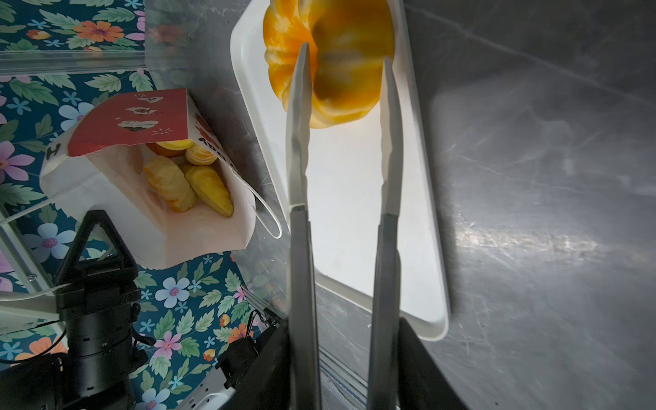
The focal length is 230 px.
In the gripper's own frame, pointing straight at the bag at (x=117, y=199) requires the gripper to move down.
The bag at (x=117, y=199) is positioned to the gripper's left.
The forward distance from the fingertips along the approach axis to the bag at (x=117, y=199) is 8 inches.
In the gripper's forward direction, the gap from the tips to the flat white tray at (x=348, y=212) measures 6 inches.
